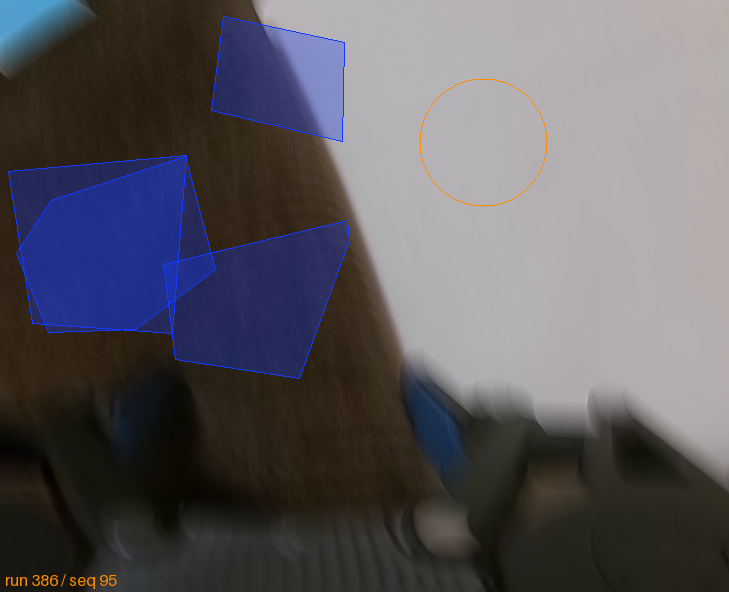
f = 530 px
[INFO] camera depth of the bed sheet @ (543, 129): 0.215m.
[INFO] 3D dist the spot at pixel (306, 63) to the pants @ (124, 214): 0.137m.
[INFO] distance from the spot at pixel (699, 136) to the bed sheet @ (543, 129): 0.080m.
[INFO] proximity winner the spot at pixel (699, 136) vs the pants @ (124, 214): The pants @ (124, 214).
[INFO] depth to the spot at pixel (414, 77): 0.234m.
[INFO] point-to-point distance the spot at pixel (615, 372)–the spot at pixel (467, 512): 0.133m.
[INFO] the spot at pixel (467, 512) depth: 0.066m.
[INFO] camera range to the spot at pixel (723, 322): 0.174m.
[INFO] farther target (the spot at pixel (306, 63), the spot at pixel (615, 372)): The spot at pixel (306, 63).
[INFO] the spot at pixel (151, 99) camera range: 0.180m.
